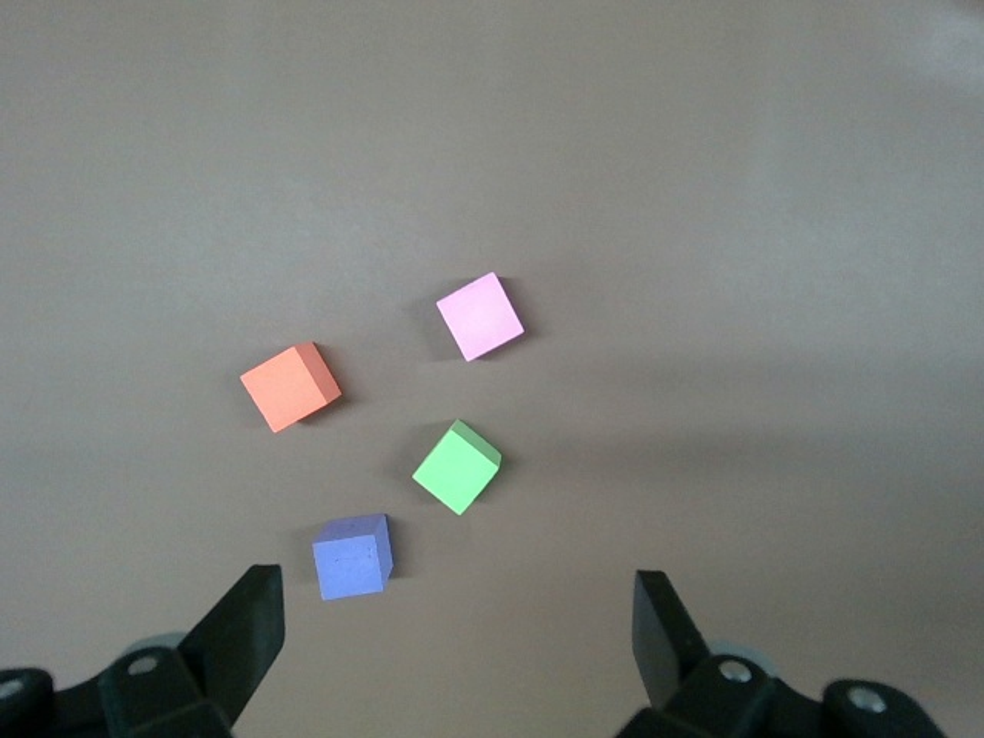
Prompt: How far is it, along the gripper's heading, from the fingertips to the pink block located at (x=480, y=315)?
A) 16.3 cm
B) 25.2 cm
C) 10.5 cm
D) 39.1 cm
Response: D) 39.1 cm

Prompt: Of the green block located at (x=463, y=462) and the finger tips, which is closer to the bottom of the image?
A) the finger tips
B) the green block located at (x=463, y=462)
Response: A) the finger tips

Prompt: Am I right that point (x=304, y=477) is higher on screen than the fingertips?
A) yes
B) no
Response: A) yes

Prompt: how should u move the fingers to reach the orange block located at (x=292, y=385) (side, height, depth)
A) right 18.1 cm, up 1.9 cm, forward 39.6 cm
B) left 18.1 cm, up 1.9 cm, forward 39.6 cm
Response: B) left 18.1 cm, up 1.9 cm, forward 39.6 cm

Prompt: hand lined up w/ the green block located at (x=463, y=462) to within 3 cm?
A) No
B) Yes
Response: A) No

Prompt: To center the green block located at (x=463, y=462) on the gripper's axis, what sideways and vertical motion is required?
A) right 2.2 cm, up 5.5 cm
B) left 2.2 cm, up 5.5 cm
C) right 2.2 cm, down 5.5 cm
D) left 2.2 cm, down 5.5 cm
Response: D) left 2.2 cm, down 5.5 cm

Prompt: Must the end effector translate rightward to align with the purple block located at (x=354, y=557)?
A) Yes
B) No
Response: B) No

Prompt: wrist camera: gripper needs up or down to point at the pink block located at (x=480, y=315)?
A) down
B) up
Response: B) up

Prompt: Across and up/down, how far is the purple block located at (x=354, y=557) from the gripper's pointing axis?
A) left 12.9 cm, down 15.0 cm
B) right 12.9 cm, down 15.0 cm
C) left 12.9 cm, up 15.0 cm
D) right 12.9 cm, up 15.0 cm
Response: A) left 12.9 cm, down 15.0 cm

